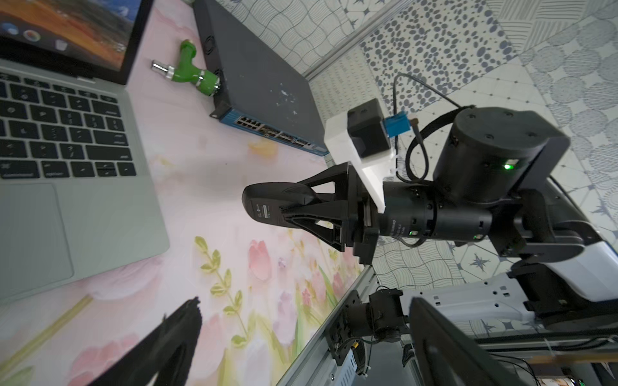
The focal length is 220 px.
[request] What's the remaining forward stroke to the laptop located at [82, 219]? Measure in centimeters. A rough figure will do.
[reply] 11 cm
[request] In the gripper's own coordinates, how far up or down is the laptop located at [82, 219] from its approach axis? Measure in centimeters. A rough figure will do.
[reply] down by 3 cm
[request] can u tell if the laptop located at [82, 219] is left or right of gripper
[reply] left
